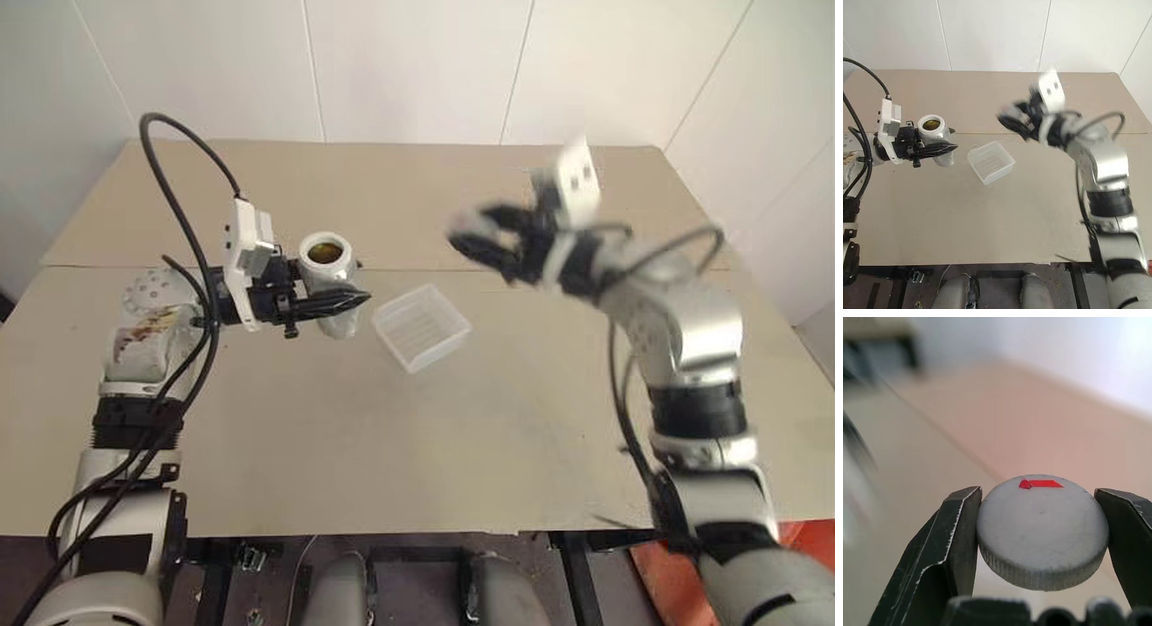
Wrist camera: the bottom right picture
Prompt: What's the camera's distance to the lid at (x=1042, y=529), in centimetres?
Response: 8.3 centimetres

Prompt: From this photo, how wide is the lid at (x=1042, y=529), in centimetres?
Response: 4.3 centimetres

